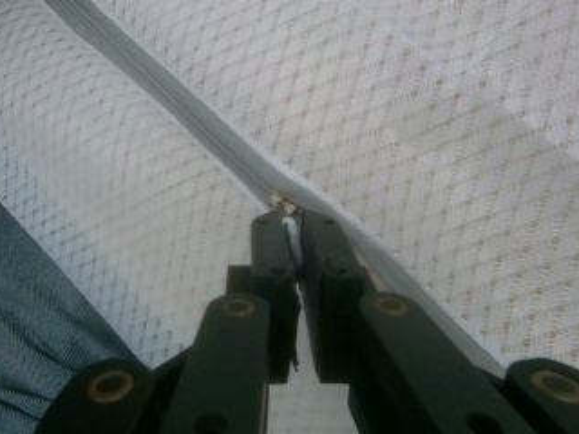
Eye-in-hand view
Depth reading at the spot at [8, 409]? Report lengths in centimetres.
20.8 cm
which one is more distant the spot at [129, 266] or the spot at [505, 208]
the spot at [129, 266]
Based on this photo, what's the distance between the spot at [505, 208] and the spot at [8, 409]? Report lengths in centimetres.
26.7 cm
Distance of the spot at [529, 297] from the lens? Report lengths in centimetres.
13.8 cm
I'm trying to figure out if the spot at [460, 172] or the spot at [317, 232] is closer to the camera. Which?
the spot at [317, 232]
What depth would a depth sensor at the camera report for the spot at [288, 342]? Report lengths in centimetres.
8.1 cm
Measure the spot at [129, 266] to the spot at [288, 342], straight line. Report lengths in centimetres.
10.5 cm
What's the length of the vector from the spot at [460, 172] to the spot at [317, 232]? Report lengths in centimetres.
7.2 cm
